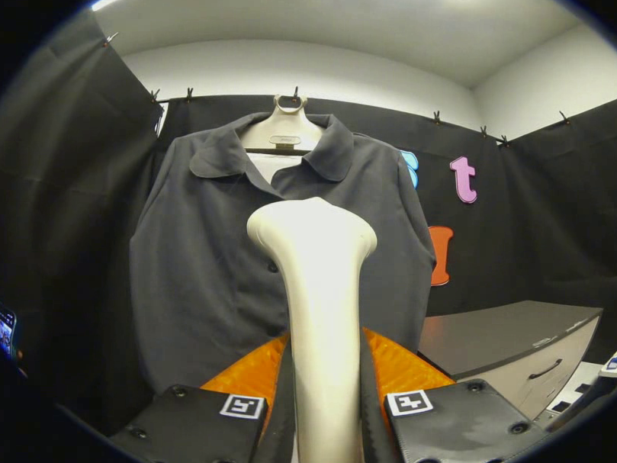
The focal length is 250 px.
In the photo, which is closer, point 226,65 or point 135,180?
point 135,180

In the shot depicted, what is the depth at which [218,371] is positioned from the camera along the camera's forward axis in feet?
0.889

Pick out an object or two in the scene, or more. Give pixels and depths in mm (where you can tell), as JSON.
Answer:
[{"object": "shirt", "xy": [199, 266], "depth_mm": 300}, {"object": "cream hanger", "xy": [283, 129]}, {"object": "garment steamer", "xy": [321, 304], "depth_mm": 118}, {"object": "cabinet", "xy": [512, 342], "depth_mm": 286}]

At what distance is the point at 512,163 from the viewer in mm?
1192

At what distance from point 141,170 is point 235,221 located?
910 mm

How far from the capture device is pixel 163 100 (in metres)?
1.028

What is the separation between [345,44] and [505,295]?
9.855 feet

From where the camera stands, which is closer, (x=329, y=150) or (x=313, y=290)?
(x=313, y=290)

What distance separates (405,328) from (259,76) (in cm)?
224.2

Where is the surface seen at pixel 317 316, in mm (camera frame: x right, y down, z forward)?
(4, 48, 114)

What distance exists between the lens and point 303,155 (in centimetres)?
37.0

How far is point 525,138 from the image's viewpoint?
3.474 feet

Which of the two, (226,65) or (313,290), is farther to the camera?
(226,65)

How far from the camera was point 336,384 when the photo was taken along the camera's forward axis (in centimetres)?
8.5

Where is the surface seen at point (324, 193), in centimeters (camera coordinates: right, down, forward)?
(2.3, -6.3, 34.9)

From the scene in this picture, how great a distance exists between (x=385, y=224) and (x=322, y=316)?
27.1cm

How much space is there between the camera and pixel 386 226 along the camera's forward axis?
35.4 cm

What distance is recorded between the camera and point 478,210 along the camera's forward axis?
1154 millimetres
